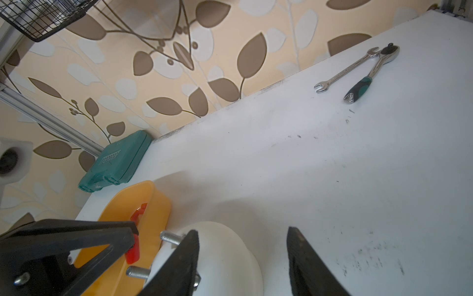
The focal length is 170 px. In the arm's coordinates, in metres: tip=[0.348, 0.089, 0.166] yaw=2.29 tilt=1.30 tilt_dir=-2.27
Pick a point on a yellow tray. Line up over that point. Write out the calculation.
Yellow tray: pixel (158, 205)
Where the gripper would land: (306, 283)
Error right in the image ≈ -0.254 m
Error up in the image ≈ 0.128 m
Image right, in the arm's axes = (cos(yaw), sin(yaw)) = (cos(2.29), sin(2.29)) = (-0.659, 0.752)
Image up, in the arm's axes = (-sin(yaw), cos(yaw)) = (-0.752, -0.659)
Move = error right * image right + error up * image up = -0.254 * (-0.659, 0.752) + 0.128 * (-0.752, -0.659) = (0.071, -0.275) m
Goal = tip + move = (0.348, 0.089) + (0.071, -0.275) = (0.419, -0.186) m
Distance to move = sqrt(0.071^2 + (-0.275)^2) = 0.284 m
Lined up before the move (within 0.02 m)? 0.284 >= 0.02, so no
